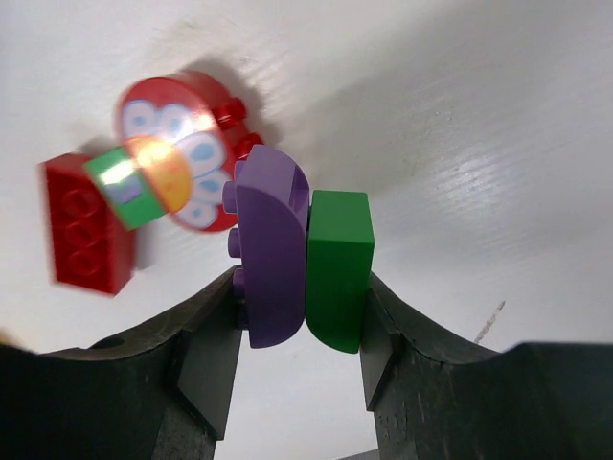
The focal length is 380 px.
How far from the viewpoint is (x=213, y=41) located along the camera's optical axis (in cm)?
15.4

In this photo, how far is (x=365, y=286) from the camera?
0.379ft

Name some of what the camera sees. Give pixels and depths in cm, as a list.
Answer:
- red brick (87, 225): 17.1 cm

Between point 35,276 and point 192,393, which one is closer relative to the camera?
point 192,393

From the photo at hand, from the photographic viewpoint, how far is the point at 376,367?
0.309 feet

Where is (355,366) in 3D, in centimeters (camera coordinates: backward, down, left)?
(-22.7, 8.4, -2.5)

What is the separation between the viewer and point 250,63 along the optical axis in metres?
0.16

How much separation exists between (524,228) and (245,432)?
0.731 ft

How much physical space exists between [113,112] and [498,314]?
0.22m

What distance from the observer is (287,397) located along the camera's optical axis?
243mm

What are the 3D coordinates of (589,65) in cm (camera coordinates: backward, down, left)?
(-14.8, -6.4, -10.9)

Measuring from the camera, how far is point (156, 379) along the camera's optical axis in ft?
0.21

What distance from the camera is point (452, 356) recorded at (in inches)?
2.56

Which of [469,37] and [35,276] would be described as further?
[35,276]

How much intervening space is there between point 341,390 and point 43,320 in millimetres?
190

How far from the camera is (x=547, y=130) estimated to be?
16.0 centimetres

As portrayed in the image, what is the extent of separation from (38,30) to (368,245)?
0.546 feet

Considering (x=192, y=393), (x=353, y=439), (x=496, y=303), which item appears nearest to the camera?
(x=192, y=393)
